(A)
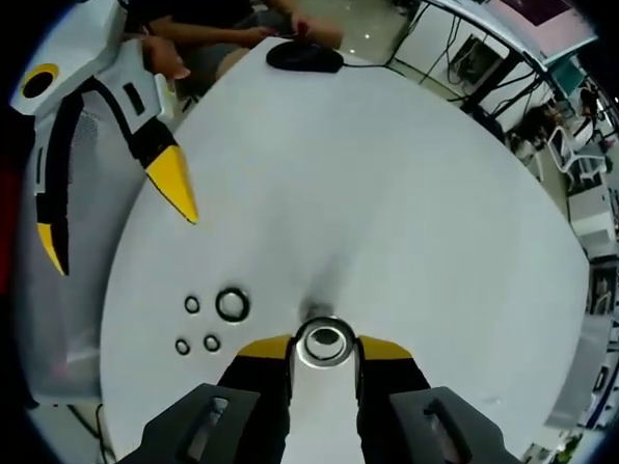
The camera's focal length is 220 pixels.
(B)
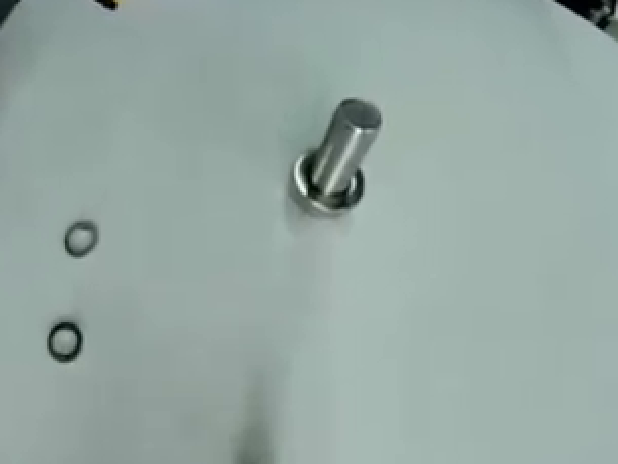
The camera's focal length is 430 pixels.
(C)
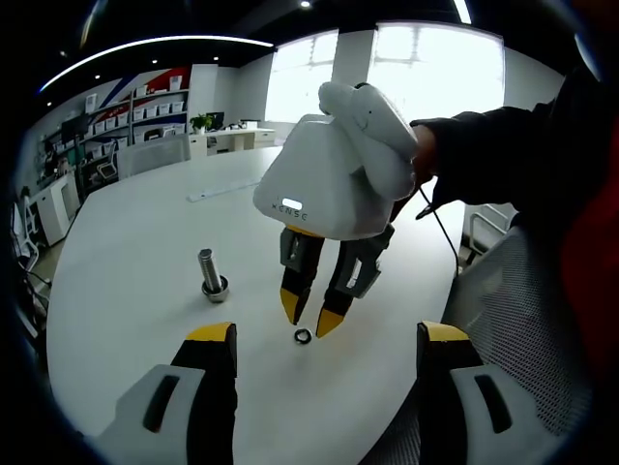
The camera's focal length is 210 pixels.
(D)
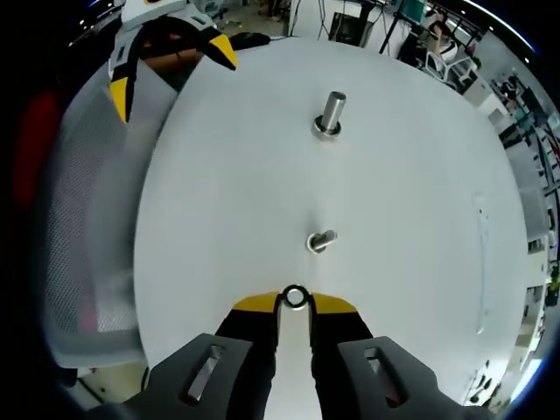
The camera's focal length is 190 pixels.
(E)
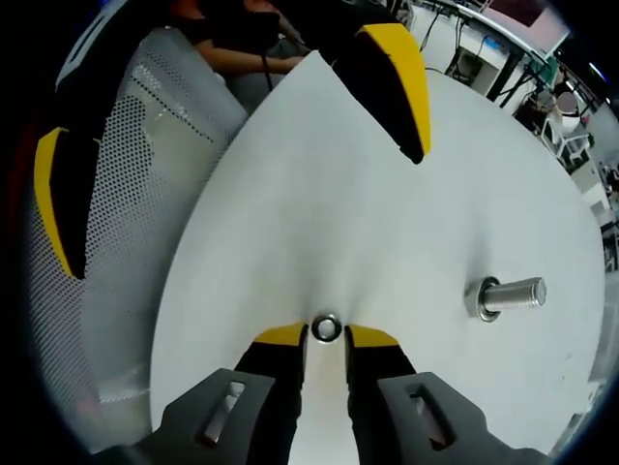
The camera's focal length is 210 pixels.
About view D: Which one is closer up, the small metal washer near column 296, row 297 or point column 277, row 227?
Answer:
The small metal washer near column 296, row 297
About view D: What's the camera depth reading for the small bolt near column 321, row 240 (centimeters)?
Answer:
14.9 centimetres
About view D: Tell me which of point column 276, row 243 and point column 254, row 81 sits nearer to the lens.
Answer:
Point column 276, row 243
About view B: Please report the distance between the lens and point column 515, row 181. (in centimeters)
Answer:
26.6 centimetres
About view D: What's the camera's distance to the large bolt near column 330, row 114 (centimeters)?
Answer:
18.3 centimetres
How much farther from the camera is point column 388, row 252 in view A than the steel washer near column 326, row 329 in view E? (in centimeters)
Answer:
9.1 centimetres
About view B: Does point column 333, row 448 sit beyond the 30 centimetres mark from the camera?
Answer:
No
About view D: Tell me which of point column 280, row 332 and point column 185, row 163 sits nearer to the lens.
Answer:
Point column 280, row 332
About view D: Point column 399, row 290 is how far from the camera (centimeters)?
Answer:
17.7 centimetres
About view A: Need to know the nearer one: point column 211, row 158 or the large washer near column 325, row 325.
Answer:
The large washer near column 325, row 325
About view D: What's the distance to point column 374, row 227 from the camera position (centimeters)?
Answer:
19.6 centimetres
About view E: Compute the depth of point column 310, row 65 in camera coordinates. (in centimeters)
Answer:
21.5 centimetres
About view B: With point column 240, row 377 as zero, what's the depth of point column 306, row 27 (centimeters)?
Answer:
10.6 centimetres
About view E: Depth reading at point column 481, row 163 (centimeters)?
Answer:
16.4 centimetres
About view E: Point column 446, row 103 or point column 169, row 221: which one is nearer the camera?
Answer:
Point column 169, row 221
